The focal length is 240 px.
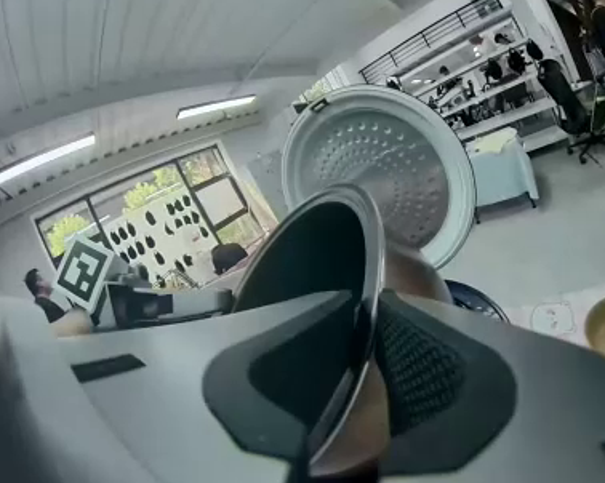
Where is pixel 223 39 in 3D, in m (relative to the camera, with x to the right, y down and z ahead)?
(-1.055, -2.167, 2.161)

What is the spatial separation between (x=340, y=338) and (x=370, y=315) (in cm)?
1.7

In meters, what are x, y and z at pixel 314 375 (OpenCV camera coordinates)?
(0.003, 0.054, 0.097)

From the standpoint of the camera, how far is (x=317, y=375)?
9.9 cm

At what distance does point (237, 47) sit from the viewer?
8.000 ft

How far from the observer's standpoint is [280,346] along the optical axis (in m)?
0.08

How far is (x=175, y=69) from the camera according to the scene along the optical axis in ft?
7.33

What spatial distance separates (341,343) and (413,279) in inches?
1.88

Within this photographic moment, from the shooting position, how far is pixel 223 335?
81 millimetres

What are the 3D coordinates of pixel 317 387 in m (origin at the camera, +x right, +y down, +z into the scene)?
(0.004, 0.062, 0.101)

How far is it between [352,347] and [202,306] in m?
0.19

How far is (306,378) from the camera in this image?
9.4 centimetres

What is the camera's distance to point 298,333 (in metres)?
0.09

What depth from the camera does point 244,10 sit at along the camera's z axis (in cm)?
183.4

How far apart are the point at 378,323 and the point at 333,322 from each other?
0.02 m

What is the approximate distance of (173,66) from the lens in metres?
2.17

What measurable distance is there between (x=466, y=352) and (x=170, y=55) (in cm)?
303.7
